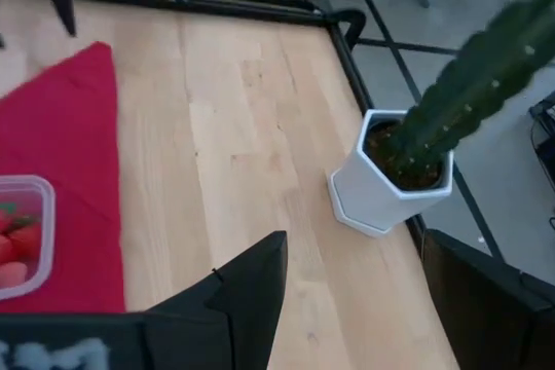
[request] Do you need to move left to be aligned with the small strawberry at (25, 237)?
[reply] yes
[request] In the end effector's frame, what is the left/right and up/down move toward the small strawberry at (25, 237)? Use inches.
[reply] The gripper should go 12.0 in left and 4.2 in down.
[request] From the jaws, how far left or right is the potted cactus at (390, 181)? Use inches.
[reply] It comes to 2.6 in right.
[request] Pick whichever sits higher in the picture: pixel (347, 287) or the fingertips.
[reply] The fingertips are higher in the picture.
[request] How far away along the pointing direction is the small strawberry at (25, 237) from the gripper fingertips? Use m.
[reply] Around 0.191 m to go.
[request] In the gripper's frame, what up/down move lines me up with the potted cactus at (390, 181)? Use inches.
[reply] The TCP, moving up or down in the tool frame to center on the potted cactus at (390, 181), needs to go 2.9 in down.
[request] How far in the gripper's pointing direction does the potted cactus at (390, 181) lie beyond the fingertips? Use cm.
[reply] 26.7 cm in the pointing direction.
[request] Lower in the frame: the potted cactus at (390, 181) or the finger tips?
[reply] In the frame, the finger tips appear lower than the potted cactus at (390, 181).
